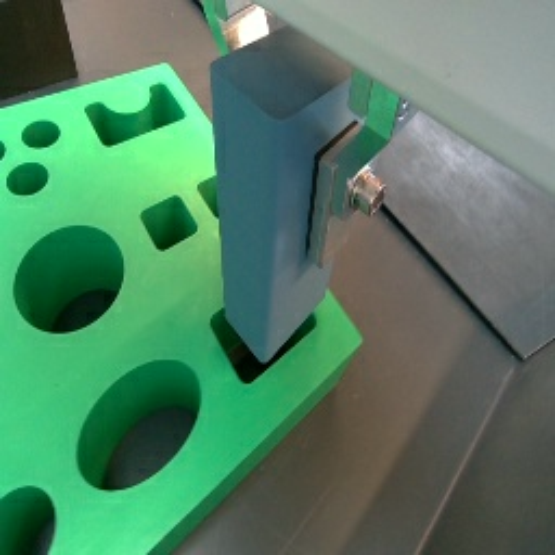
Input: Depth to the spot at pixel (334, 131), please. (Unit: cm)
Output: 11.2 cm.
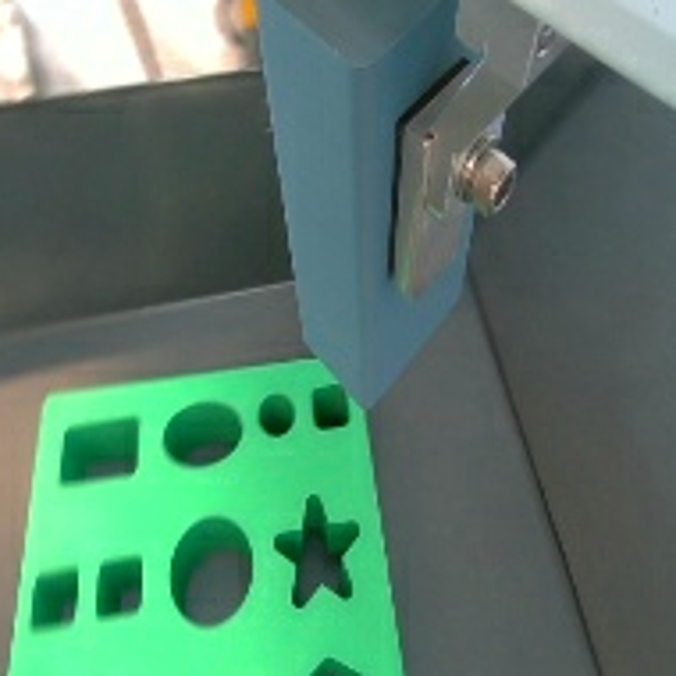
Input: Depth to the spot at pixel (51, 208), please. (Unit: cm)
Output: 43.3 cm.
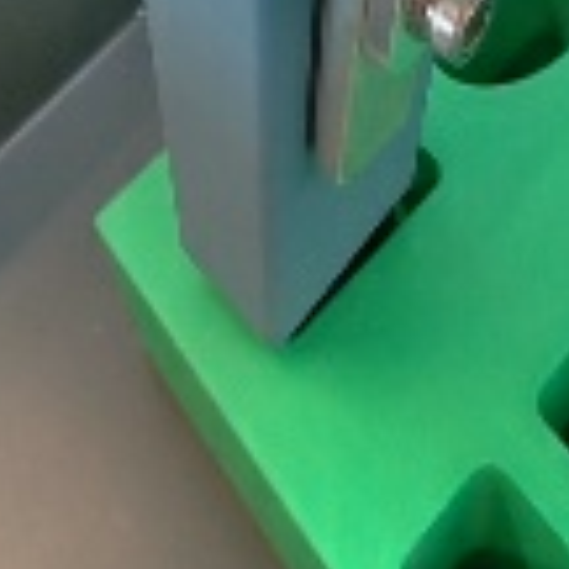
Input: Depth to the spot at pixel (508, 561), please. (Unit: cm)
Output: 18.7 cm.
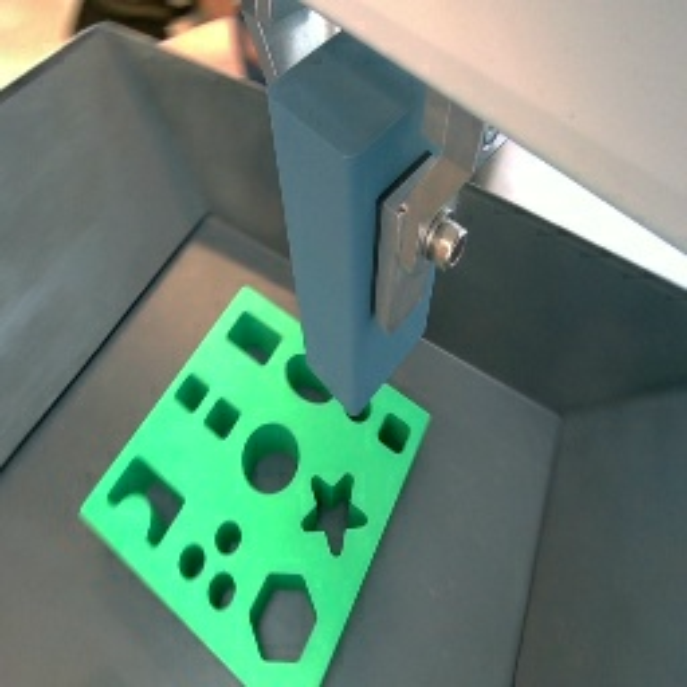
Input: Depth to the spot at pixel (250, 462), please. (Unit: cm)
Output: 41.2 cm.
